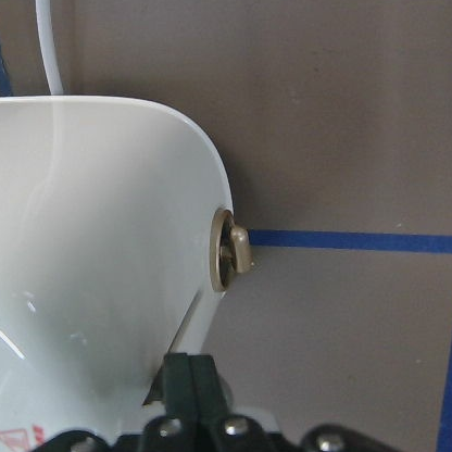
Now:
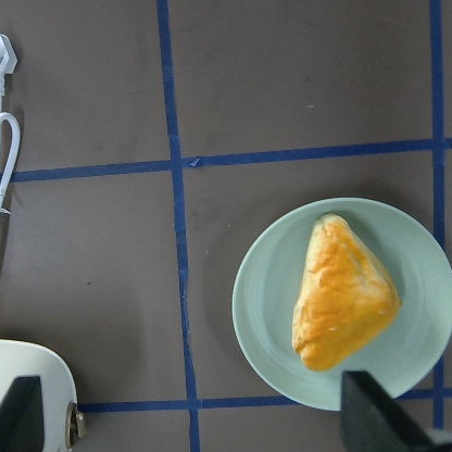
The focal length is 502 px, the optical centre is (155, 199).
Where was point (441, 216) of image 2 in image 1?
out of view
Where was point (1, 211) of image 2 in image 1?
out of view
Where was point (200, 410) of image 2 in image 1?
out of view
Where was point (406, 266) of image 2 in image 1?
out of view
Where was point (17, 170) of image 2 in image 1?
out of view
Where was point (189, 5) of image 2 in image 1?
out of view
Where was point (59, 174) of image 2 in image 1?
out of view
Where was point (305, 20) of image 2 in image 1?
out of view
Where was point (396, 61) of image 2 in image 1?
out of view
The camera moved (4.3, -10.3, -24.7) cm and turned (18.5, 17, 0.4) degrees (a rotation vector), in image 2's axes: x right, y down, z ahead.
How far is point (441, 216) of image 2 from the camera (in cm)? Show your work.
Match in image 1: out of view, so can't triangulate
Depth ≈ 45.8 cm
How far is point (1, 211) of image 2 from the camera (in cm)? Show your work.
Match in image 1: out of view, so can't triangulate
Depth ≈ 48.3 cm
